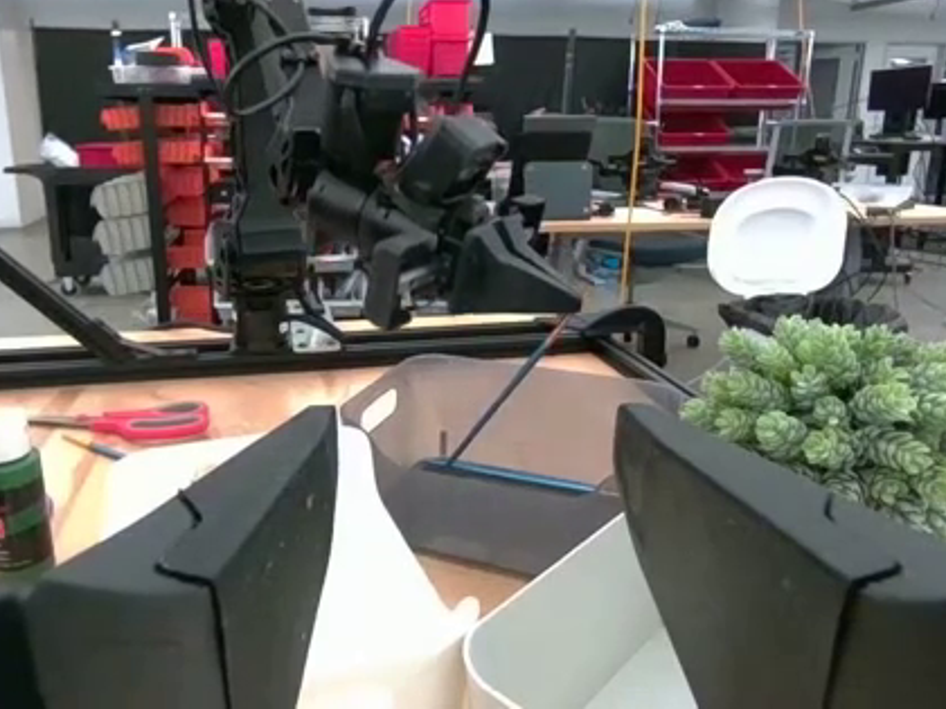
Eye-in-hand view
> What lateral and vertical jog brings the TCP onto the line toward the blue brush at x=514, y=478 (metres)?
right: 0.067, down: 0.235
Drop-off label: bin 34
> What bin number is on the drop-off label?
The drop-off label says bin 34.
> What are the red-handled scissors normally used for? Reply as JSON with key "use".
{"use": "cutting"}
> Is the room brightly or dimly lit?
The room is brightly lit.
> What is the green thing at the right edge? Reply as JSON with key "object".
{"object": "succulent-like plant"}
